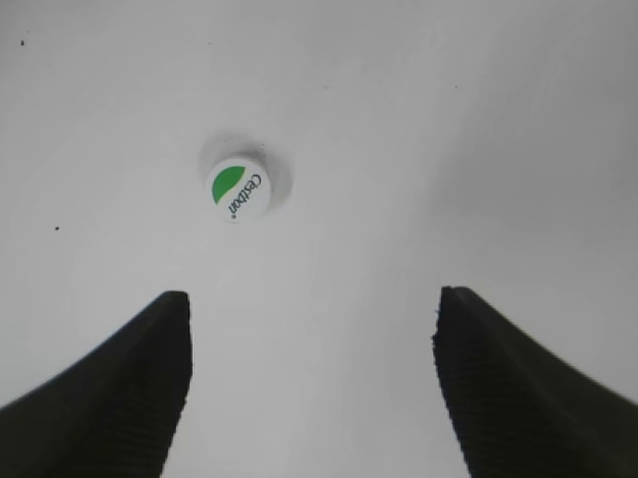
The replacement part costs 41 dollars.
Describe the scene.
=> A round white cap with a green leaf shape and the word Cestbon sits on a plain, pale grey surface. Two dark, blurry gripper fingers reach in from the bottom corners. A few small dark specks are scattered on the surface.
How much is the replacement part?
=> The replacement part costs 41 dollars.
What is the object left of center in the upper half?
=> A white Cestbon bottle cap
What's the camera depth reading for the cap seen at 240,191? Answer in cm.
=> The z-distance from the camera to the cap seen at 240,191 is 22.7 centimeters.
distance camera point 586,311
Answer in cm.
=> Point 586,311 sits 27.2 centimeters from the camera.
Does point 437,393 appear deeper in the image than point 184,347? Reply YES or NO.
=> YES
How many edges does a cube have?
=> Twelve
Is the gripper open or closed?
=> Open
